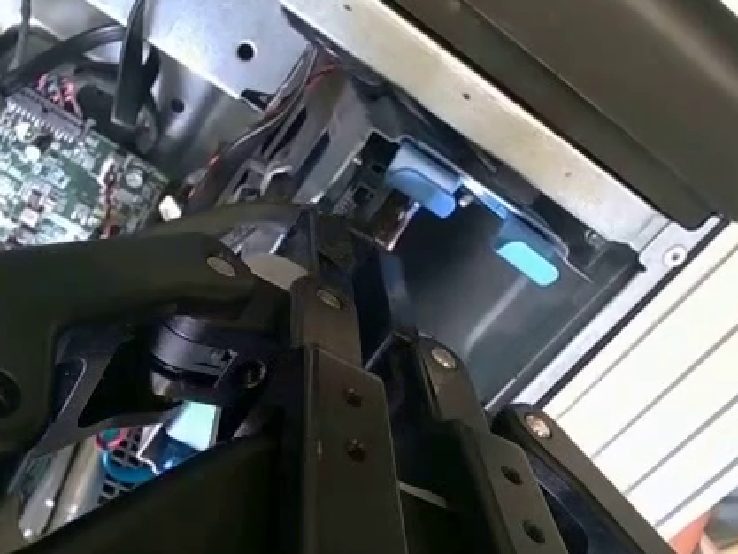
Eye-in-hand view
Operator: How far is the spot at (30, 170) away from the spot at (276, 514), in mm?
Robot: Around 254 mm
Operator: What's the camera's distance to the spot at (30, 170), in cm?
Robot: Around 28.2 cm
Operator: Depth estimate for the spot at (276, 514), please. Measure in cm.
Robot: Around 7.6 cm
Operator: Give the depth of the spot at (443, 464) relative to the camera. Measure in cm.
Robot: Around 9.8 cm
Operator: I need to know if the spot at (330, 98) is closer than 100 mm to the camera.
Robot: No
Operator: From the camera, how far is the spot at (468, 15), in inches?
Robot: Around 5.2 in
